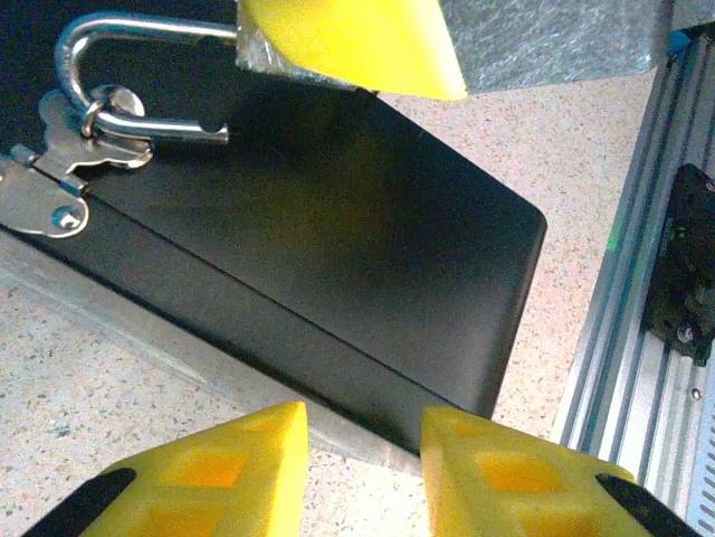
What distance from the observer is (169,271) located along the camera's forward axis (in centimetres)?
9.3

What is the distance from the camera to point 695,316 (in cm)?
38.7

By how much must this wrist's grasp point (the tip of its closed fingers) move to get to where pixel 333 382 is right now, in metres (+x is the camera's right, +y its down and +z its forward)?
(-0.007, -0.007, 0.009)

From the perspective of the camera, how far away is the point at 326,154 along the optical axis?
123mm

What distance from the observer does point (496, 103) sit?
0.390m

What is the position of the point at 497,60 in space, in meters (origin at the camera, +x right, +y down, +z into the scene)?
(0.021, -0.031, 0.065)

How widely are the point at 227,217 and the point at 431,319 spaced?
61mm

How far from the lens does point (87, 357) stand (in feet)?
0.775

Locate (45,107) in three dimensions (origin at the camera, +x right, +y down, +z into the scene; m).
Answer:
(-0.067, -0.034, 0.092)

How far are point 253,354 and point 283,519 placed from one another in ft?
0.118

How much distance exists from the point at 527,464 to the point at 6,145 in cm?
11.6

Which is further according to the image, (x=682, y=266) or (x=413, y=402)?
(x=682, y=266)

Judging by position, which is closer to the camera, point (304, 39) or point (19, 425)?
point (304, 39)

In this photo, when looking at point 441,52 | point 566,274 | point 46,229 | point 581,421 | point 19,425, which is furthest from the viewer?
point 566,274

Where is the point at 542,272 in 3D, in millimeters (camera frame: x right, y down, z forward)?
(152, 4, 357)

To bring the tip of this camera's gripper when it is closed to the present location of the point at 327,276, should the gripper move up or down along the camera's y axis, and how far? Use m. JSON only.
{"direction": "up", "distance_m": 0.032}

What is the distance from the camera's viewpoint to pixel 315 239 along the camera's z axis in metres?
0.112

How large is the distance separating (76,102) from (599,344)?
1.288ft

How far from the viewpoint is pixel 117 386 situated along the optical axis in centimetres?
23.7

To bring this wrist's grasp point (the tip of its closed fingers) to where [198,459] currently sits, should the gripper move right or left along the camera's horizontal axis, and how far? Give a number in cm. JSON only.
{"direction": "left", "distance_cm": 2.7}

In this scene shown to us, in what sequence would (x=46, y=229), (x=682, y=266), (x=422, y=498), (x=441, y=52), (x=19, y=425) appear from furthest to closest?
(x=682, y=266)
(x=422, y=498)
(x=19, y=425)
(x=46, y=229)
(x=441, y=52)

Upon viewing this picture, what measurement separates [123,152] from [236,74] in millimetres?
38

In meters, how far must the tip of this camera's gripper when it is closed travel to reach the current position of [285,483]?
0.026

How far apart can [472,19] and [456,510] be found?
6.9 cm

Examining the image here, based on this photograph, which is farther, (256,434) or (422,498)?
(422,498)

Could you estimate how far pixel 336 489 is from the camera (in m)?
0.261

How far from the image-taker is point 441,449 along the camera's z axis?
0.072m
